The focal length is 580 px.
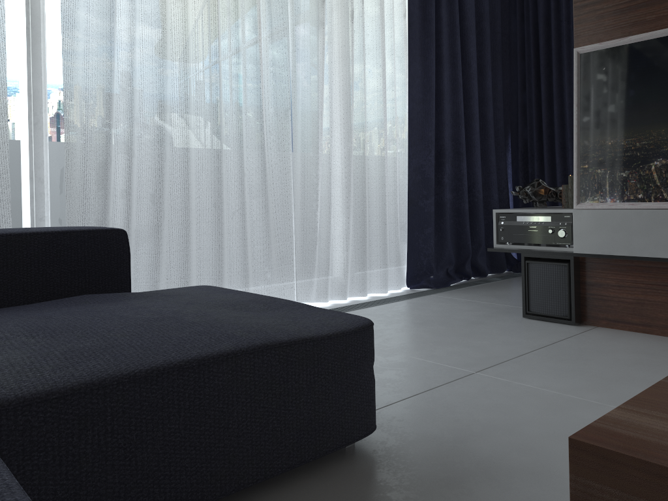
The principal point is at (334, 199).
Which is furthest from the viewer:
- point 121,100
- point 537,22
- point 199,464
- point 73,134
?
point 537,22

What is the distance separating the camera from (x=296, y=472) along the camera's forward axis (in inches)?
47.6

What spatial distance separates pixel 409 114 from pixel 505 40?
4.29ft

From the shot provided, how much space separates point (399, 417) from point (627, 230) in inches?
54.1

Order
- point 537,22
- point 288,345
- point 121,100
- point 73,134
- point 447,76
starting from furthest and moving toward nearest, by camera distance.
point 537,22, point 447,76, point 121,100, point 73,134, point 288,345

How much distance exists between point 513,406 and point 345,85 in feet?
6.84

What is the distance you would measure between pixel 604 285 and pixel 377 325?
3.23ft

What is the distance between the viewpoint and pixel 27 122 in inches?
89.7

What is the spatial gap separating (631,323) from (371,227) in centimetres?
148

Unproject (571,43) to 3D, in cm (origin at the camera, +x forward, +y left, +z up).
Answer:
(400, -165, 108)

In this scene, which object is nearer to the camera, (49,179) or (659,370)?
(659,370)

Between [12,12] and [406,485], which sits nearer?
[406,485]

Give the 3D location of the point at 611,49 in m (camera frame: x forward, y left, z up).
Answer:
(2.40, -1.16, 0.62)

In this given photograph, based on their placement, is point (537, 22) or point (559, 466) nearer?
point (559, 466)

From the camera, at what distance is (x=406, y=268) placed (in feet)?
11.8

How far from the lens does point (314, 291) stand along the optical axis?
10.1ft

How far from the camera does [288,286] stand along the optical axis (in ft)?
9.66

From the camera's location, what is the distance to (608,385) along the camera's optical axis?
1710 mm

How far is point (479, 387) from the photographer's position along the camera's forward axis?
172 cm

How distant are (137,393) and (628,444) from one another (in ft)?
2.37

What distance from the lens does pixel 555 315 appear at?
2555 millimetres

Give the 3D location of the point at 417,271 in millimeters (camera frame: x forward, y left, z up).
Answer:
(3633, -524, -458)

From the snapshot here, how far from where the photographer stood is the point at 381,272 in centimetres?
339
